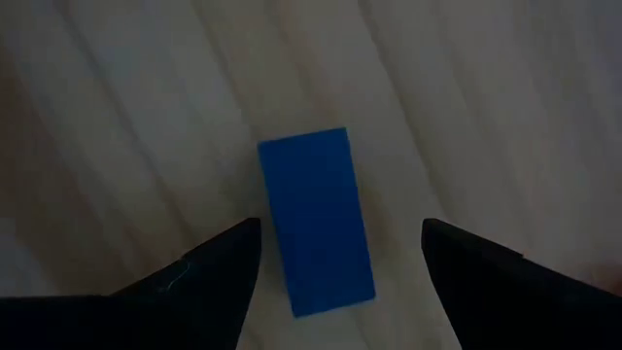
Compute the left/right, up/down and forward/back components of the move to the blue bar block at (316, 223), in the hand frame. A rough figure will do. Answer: 0.01 metres left, 0.00 metres up and 0.00 metres back
